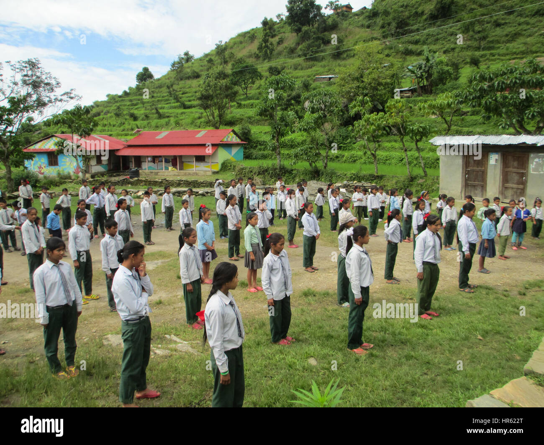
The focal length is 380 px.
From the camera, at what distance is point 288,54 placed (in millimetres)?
67375

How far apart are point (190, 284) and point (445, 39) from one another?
56.7 m

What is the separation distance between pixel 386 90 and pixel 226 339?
35544 millimetres

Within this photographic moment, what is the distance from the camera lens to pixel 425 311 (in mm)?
6676

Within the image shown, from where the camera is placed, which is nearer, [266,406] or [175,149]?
[266,406]

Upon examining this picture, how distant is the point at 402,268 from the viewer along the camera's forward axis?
383 inches

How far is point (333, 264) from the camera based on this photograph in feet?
33.6

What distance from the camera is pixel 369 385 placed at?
4402 millimetres

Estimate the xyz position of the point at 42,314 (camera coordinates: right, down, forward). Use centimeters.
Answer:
(-271, 109, 448)

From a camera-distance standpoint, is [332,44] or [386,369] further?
[332,44]

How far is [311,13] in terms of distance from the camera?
2712 inches

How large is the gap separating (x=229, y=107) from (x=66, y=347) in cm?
4132

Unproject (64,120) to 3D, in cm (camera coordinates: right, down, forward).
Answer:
(-1360, -667, 2483)

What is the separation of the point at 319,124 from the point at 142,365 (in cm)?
2112

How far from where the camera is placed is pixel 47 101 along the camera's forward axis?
101 ft

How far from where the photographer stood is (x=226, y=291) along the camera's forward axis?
3.65 metres

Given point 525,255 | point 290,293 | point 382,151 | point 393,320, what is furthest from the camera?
point 382,151

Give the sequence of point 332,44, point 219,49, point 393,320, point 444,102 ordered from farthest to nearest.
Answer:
point 219,49 → point 332,44 → point 444,102 → point 393,320

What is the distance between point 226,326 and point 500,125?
1866 cm

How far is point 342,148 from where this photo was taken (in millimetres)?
30516

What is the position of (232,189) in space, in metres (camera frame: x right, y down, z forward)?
(-1.62, -1.34, 15.54)

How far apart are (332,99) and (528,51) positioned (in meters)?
29.8
